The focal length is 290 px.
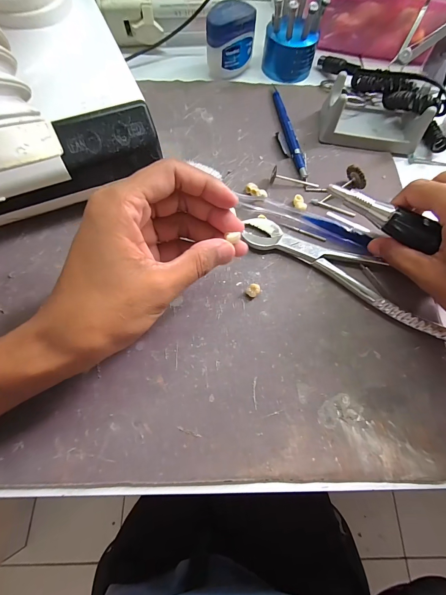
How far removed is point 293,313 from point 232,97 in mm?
258

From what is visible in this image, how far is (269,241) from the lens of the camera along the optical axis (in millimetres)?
243

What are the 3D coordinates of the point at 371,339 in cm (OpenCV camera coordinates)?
(11.4, 3.2, 21.9)

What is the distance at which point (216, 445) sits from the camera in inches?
7.46

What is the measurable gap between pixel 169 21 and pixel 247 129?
0.16 metres

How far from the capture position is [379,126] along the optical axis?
305mm

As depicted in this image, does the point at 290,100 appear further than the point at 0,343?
Yes

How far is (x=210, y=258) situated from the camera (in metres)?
0.18

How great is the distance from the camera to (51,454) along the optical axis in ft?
0.61

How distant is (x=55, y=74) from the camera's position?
217 millimetres

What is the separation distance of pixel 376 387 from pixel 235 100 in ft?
1.05

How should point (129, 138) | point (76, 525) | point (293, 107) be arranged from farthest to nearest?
point (76, 525)
point (293, 107)
point (129, 138)

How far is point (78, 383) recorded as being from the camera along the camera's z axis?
202 mm

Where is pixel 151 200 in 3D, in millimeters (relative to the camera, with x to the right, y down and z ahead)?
(-40, -55, 162)

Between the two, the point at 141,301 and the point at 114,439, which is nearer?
the point at 141,301

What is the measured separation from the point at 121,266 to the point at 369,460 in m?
0.20

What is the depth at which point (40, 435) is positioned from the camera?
0.619ft

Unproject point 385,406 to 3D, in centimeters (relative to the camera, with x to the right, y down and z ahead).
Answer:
(11.6, 7.7, 20.2)

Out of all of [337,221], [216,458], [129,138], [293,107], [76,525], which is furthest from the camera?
[76,525]

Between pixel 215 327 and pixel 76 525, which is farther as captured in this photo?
pixel 76 525

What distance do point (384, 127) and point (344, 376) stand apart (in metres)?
0.27

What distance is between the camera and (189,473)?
0.600 ft

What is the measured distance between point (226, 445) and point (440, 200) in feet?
0.68
